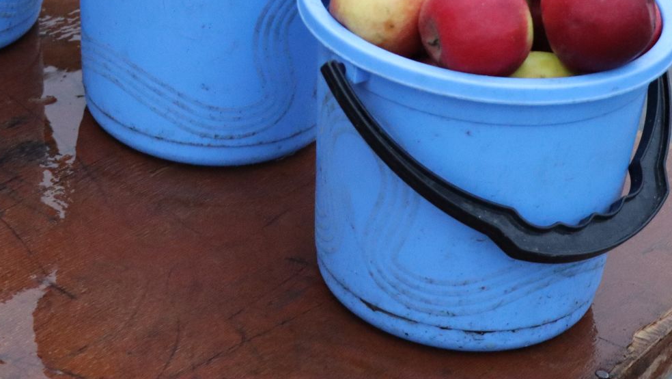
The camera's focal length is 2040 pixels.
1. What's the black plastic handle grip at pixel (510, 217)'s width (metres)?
0.209 m
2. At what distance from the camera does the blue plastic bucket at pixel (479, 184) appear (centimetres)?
131.3 cm
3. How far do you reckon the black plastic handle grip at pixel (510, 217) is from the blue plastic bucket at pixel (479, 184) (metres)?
0.030 m
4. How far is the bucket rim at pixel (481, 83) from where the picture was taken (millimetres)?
1272 mm
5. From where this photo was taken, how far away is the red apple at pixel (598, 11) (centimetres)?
127.7 cm
